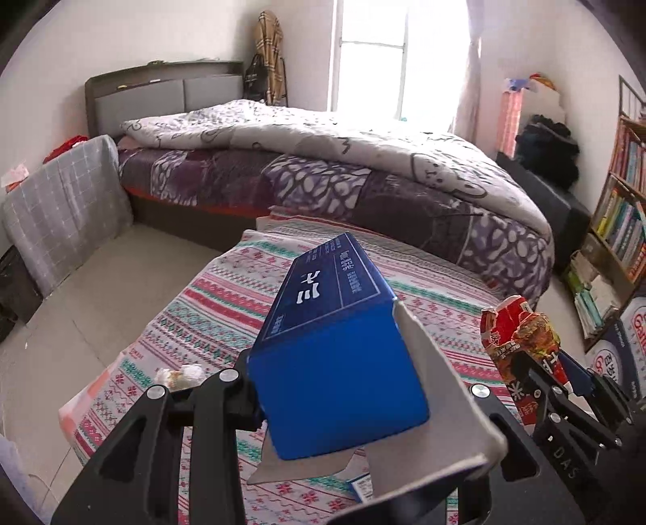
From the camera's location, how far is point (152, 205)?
3.051 feet

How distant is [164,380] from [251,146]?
72.8cm

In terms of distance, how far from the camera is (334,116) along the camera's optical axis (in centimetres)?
150.6

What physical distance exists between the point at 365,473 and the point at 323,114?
1.93 m

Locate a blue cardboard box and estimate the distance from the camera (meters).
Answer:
[335,355], 0.071 meters

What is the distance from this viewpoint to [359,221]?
0.57 meters

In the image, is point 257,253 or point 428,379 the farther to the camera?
point 257,253

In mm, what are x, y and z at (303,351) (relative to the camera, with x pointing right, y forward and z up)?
(-5, 74, -26)

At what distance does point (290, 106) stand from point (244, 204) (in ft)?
7.93

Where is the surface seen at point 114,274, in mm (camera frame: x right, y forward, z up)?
(-862, 792, -28)

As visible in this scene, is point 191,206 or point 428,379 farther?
point 191,206

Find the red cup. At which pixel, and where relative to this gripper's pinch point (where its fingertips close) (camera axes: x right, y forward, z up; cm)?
(513,331), offset (14.4, 0.7, -1.3)

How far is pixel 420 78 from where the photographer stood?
5.873ft

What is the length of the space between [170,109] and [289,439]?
2010 millimetres

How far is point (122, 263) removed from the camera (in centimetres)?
84.6

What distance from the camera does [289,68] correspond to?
210.7cm

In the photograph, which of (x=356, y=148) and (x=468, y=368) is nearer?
(x=468, y=368)

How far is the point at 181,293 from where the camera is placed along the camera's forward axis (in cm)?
38.1

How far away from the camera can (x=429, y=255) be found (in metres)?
0.51
